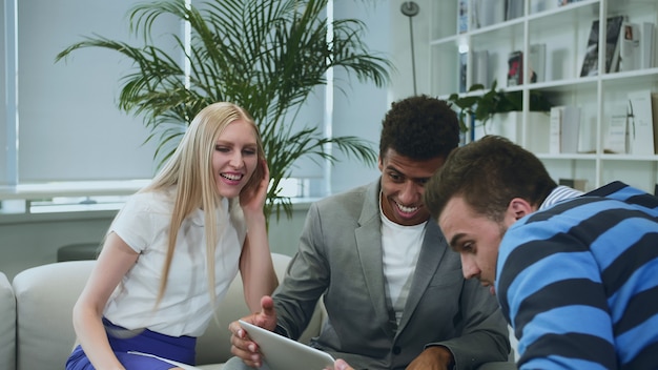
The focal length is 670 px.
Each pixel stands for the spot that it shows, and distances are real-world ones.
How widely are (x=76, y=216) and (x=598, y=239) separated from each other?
12.0 feet

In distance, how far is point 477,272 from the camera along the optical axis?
1.15m

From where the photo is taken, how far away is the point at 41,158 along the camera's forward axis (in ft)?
13.3

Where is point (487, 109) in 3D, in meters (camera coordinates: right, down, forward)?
(0.90, -0.43, 3.84)

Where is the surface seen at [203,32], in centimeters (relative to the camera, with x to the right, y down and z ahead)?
(-59, -72, 319)

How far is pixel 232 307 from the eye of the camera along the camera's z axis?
2.38 metres

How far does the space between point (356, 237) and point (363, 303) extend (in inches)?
7.2

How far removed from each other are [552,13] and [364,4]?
65.8 inches

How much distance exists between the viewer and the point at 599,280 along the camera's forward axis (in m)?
0.88

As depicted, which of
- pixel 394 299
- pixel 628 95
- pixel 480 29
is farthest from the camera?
pixel 480 29

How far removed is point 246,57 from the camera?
3.26 metres

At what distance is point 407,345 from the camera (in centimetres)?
179

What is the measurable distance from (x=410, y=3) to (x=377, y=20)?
365mm

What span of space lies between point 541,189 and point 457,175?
144 mm

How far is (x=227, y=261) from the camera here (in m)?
2.04

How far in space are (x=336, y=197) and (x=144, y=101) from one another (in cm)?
190

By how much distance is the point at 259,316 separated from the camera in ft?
5.64

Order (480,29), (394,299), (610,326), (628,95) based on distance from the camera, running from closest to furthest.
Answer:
(610,326), (394,299), (628,95), (480,29)

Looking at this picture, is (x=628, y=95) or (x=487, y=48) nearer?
(x=628, y=95)

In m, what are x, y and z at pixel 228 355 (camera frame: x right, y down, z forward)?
(-0.36, 0.61, 2.39)

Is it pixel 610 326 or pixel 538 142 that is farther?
pixel 538 142

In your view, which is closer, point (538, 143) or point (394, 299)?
point (394, 299)

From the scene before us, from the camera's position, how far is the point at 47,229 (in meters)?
3.97
